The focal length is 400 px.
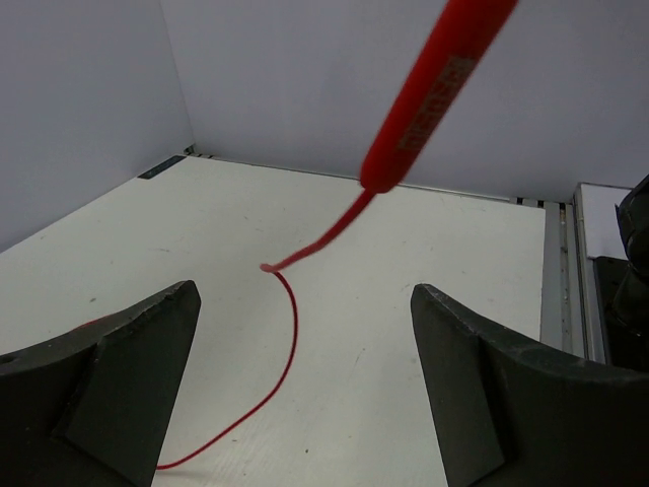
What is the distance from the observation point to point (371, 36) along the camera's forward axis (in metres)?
0.613

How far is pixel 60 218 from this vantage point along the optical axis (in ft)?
2.124

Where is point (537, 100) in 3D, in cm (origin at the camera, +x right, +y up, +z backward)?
(31.7, 21.0, -56.5)

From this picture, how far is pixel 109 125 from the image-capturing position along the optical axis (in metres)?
0.694

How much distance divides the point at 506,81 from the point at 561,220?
216mm

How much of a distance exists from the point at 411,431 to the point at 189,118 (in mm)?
770

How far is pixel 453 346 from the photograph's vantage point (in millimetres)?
103

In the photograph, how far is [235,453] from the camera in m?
0.317

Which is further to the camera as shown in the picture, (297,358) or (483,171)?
(483,171)

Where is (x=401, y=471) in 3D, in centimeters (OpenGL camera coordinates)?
(6.3, -16.8, -29.6)

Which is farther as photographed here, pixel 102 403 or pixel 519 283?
pixel 519 283

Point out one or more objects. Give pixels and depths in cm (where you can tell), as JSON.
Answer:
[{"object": "cable", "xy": [294, 339]}, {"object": "metal rail", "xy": [561, 273], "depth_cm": 47.4}]

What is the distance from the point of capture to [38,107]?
0.586 meters

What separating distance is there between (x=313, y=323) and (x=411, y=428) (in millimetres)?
145

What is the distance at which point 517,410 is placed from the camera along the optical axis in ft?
0.228

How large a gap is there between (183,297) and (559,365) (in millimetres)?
111

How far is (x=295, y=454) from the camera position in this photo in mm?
313

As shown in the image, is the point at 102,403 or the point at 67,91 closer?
the point at 102,403
